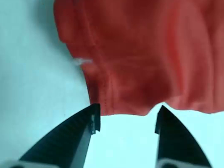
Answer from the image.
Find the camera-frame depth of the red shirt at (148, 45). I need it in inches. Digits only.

4.5

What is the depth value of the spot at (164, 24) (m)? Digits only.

0.113

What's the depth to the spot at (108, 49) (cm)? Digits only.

12.0

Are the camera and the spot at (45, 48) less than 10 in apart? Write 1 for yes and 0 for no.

1

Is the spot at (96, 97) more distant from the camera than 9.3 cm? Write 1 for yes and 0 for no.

1

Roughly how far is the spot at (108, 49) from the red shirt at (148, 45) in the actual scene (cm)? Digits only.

2.5

